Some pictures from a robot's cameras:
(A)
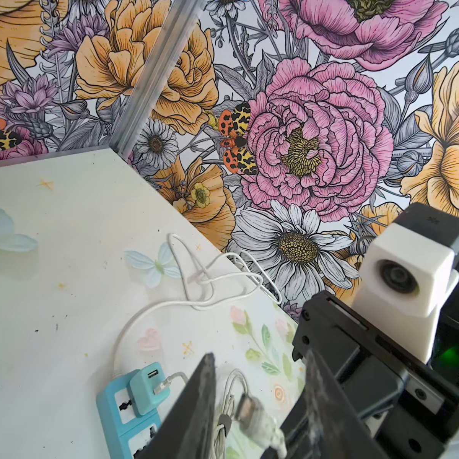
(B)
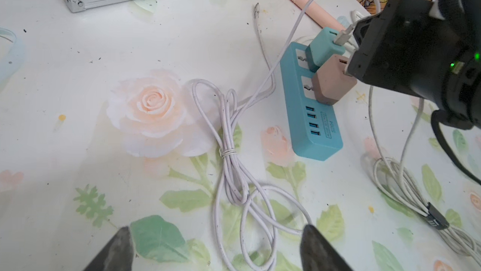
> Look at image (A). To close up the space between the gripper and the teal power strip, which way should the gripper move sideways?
Left
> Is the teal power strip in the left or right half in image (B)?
Right
